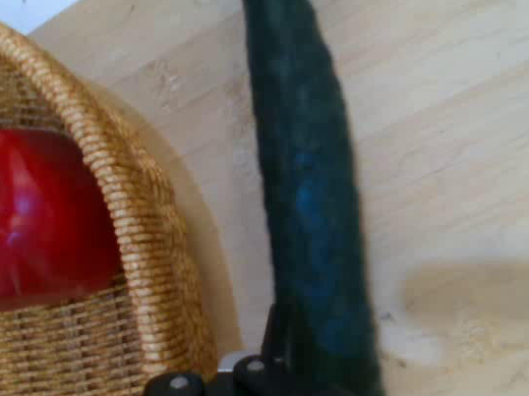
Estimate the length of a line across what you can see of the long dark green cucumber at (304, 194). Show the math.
Actual span ≈ 4.1 cm
Edges: (264, 200), (355, 188)
Span in the image = √((355 - 264)² + (200 - 188)²) = 92 px
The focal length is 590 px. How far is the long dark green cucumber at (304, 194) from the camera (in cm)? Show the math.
Depth = focal length × actual span / span in the image = 590 × 4.1 / 92 = 26.3 cm
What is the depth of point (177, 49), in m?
0.274
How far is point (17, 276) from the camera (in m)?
0.215
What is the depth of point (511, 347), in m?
0.226
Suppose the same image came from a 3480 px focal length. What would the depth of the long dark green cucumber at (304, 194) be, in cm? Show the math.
Depth = focal length × actual span / span in the image = 3480 × 4.1 / 92 = 155.1 cm
